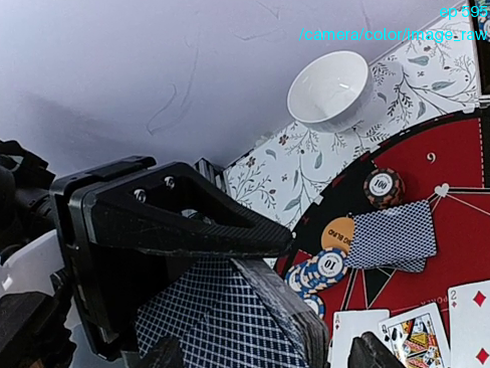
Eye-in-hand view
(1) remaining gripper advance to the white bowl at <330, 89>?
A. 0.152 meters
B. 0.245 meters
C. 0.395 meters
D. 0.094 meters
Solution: C
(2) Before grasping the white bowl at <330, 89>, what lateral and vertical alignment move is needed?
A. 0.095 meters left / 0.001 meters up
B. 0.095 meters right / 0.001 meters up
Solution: B
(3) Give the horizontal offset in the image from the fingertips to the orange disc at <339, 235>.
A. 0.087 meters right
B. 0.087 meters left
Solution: A
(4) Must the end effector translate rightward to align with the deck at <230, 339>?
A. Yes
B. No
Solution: B
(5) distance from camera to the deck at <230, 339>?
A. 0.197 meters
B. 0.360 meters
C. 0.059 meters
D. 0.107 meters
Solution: D
